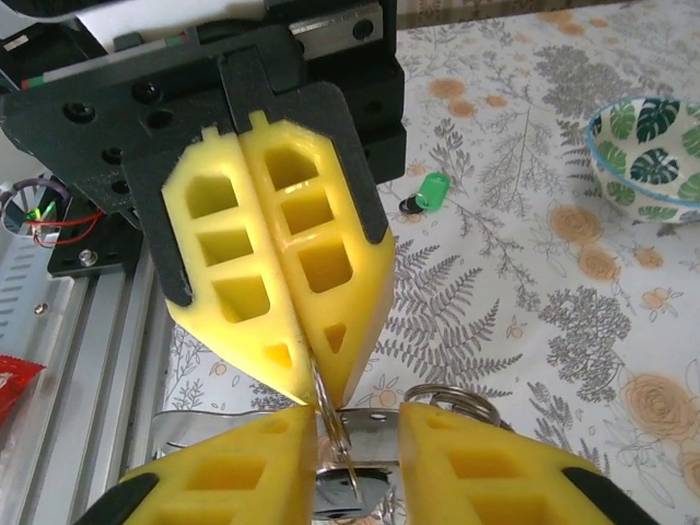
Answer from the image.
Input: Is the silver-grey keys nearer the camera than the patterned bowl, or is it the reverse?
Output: the silver-grey keys
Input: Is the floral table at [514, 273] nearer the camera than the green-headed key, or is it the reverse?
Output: the floral table
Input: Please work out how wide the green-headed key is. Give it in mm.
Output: approx. 24 mm
